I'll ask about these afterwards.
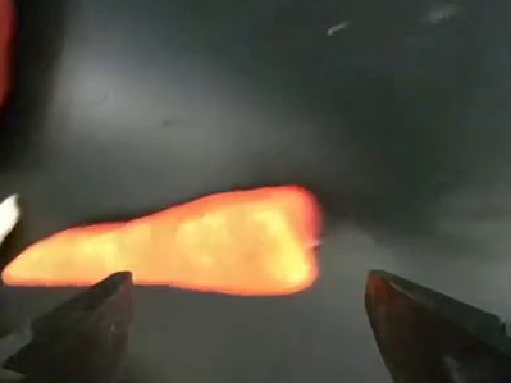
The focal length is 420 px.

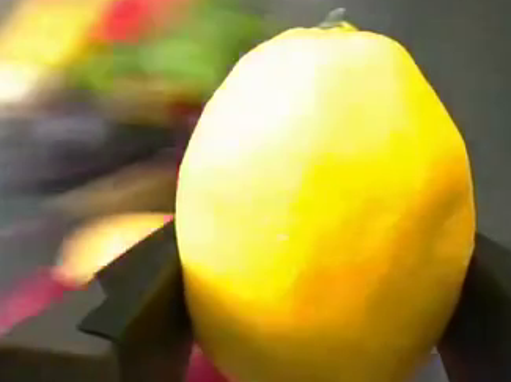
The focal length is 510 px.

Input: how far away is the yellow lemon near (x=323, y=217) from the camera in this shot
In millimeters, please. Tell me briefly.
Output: Maybe 72 mm.
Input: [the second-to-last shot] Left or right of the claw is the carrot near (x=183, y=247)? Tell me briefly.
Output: Left, that's it.
